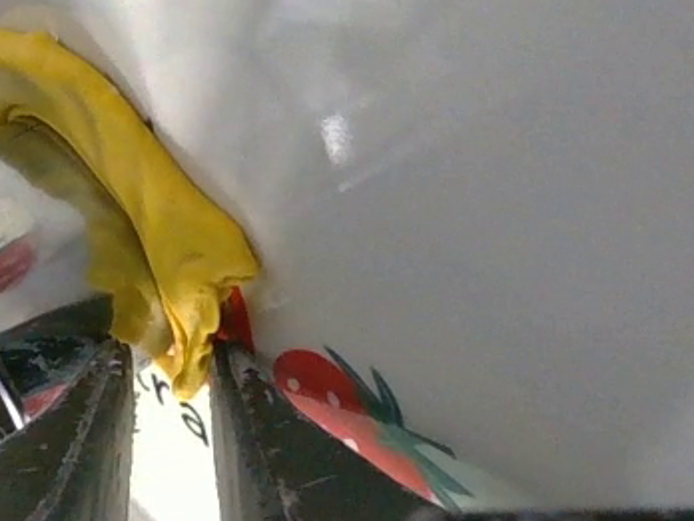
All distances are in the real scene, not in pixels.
The point at (511, 292) and the point at (471, 306) are 0.7 centimetres apart.
From the viewpoint of this photo, the point at (427, 406) is 11.1 centimetres away.
A string stretched from the point at (427, 406) to the point at (84, 24) would measure 7.2 centimetres.
From the camera's viewpoint, the farther of the point at (62, 108) and the point at (511, 292) is the point at (62, 108).
